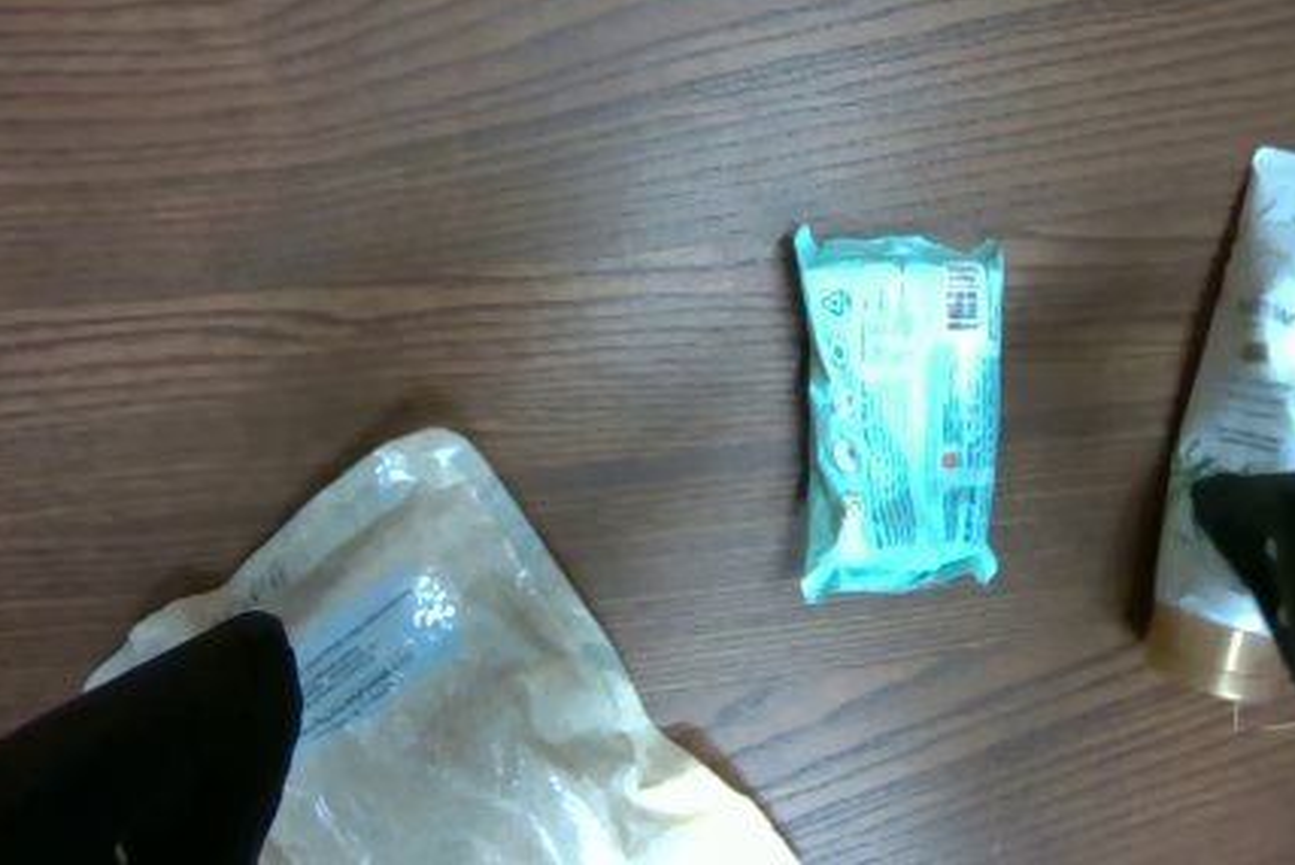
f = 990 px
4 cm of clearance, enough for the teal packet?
No.
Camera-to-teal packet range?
Approx. 34.8 cm.
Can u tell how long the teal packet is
Approx. 12.6 cm.
